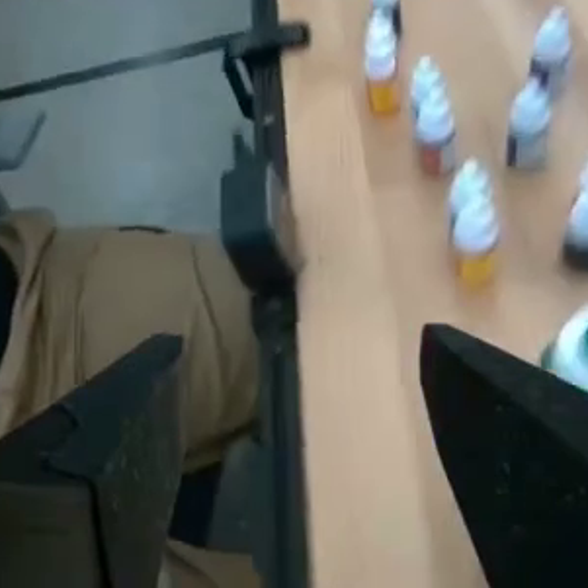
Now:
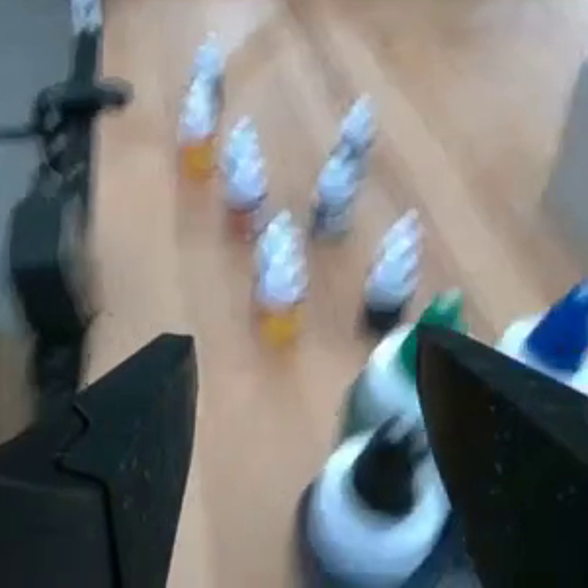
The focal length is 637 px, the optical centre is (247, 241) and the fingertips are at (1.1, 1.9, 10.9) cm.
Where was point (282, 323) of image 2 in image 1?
[475, 268]
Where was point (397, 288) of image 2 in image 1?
out of view
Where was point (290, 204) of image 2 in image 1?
[482, 135]
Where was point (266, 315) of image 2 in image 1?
[460, 261]
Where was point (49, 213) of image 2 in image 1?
[253, 186]
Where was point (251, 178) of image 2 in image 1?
[437, 119]
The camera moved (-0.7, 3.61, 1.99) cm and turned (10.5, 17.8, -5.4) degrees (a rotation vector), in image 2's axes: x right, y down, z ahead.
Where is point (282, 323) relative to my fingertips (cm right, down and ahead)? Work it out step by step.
Same point in image 1: (475, 268)
Lens distortion: small
Without the rotation = (475, 268) rotated by (-10.5, -17.8, 5.4) degrees = (262, 395)
Disparity in y = 395 - 323 = 72 px
Pixels from centre = 395 - 241 = 154 px
Depth = (focal length · move down - pixels from centre · move ahead) / disparity = (637 · 3.61 - 154 · 1.99) / 72 = (2299.57 - 306.46) / 72 = 1993.11 / 72 = 27.7 cm
Right of the camera = (x - centre x) · depth / focal length = (282 - 247) · 27.7 / 637 = 1.5 cm
Down from the camera = (y - centre y) · depth / focal length = (323 - 241) · 27.7 / 637 = 3.6 cm
Offset = (right, down, depth) - fingertips = (1.5, 3.6, 27.7) - (1.1, 1.9, 10.9) = (0.4, 1.7, 16.8) cm
Is that point where the fingertips would close? no
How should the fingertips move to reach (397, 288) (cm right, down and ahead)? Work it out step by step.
Same point in image 1: out of view, so can't triangulate
Estimated depth ≈ 27.2 cm
Right of the camera = (x - centre x) · depth / focal length = (397 - 247) · 27.2 / 637 = 6.4 cm
Down from the camera = (y - centre y) · depth / focal length = (288 - 241) · 27.2 / 637 = 2.0 cm
Offset = (right, down, depth) - fingertips = (6.4, 2.0, 27.2) - (1.1, 1.9, 10.9) = (5.3, 0.1, 16.3) cm
Is that point where the fingertips would close? no
